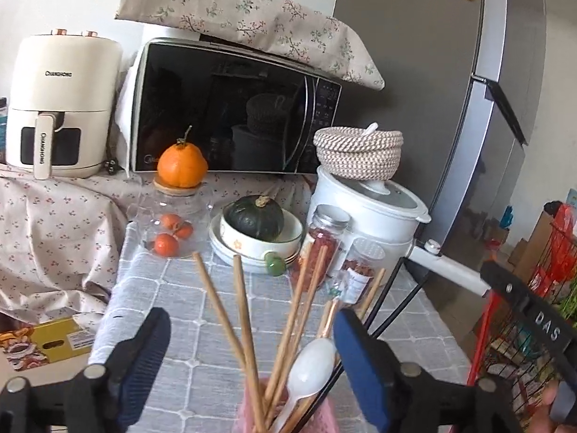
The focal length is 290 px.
more remote of the wooden chopstick at (252, 371) and the dark squash at (257, 217) = the dark squash
true distance the white spoon at (309, 375) to the dark squash at (257, 217) = 0.324m
the dark squash at (257, 217) width estimate = 0.105m
larger camera distance the white spoon at (309, 375) or the microwave at (252, 109) = the microwave
